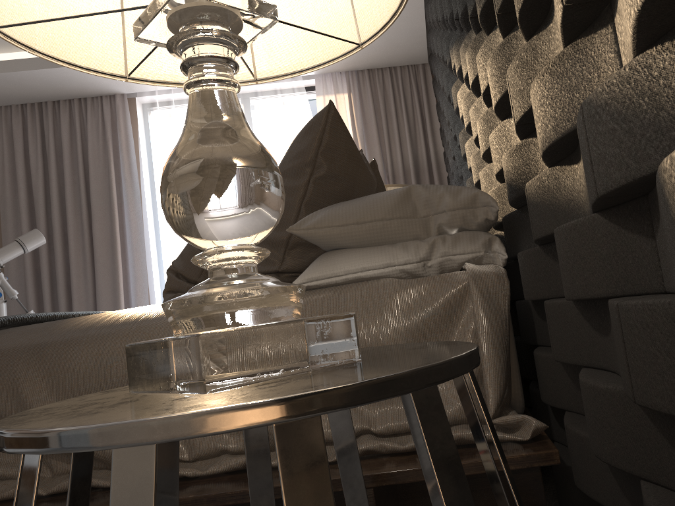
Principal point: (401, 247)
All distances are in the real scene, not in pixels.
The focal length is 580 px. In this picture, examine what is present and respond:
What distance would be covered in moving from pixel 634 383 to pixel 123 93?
4.95m

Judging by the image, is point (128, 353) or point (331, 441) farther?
point (331, 441)

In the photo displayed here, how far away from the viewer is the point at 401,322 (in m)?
1.14

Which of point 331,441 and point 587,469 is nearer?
point 587,469

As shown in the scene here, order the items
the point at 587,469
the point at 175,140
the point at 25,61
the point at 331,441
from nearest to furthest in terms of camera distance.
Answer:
the point at 587,469 → the point at 331,441 → the point at 25,61 → the point at 175,140

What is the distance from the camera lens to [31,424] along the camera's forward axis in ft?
1.41

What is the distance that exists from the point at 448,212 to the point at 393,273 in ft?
0.60

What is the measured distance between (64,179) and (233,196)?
4.60 m

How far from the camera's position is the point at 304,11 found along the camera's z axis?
2.76 ft

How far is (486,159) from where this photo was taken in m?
1.63

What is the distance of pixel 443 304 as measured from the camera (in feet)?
3.79

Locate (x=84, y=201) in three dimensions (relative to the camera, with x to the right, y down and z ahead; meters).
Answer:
(-2.42, -0.35, 4.42)

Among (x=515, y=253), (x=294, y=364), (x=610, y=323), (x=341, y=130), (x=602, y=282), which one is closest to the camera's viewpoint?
(x=294, y=364)

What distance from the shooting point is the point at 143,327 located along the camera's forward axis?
1230 mm

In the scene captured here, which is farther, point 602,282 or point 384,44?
point 384,44

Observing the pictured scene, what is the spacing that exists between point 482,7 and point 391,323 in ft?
2.18

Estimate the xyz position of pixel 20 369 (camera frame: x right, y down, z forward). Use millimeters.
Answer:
(-789, 254, 1200)

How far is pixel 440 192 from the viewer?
1302 mm

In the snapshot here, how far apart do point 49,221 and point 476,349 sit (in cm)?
481

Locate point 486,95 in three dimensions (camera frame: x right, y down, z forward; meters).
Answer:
(0.21, -0.37, 1.40)

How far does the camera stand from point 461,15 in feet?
5.29

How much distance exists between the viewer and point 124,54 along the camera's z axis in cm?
79

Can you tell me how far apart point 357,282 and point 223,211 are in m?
0.72
